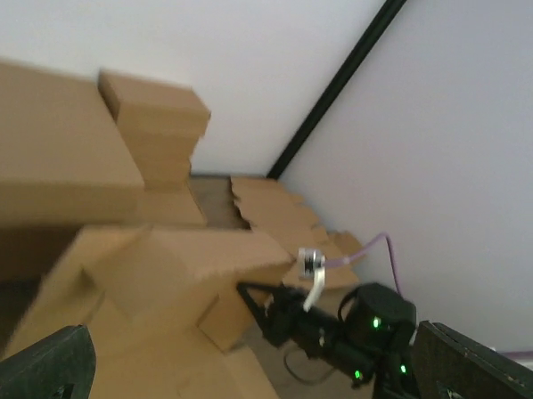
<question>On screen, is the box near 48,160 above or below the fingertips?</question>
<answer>above</answer>
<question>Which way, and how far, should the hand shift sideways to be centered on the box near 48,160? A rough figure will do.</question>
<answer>9 inches to the left</answer>
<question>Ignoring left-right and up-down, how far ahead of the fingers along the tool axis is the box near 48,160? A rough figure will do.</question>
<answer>13 inches</answer>
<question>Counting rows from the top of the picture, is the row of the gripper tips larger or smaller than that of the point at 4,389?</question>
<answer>smaller</answer>
